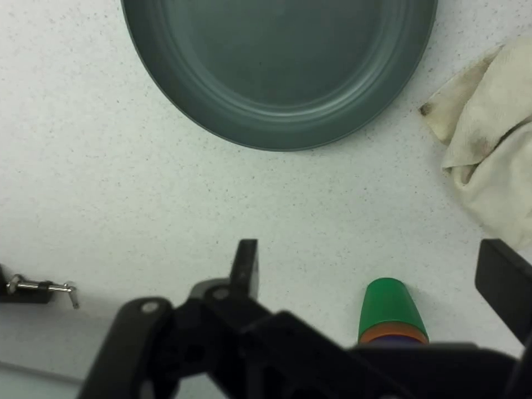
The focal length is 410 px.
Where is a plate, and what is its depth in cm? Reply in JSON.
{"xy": [281, 71], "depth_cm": 37.8}
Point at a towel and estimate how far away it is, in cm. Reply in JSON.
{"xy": [525, 162], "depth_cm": 40.3}
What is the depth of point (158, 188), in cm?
47.4
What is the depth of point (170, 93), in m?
0.38
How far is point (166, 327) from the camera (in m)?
0.10
